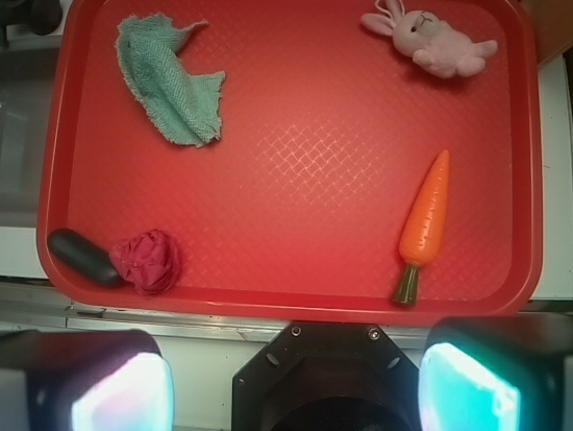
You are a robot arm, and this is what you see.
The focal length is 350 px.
Locate the tray and estimate the distance from the camera (mm).
(282, 302), 270 mm
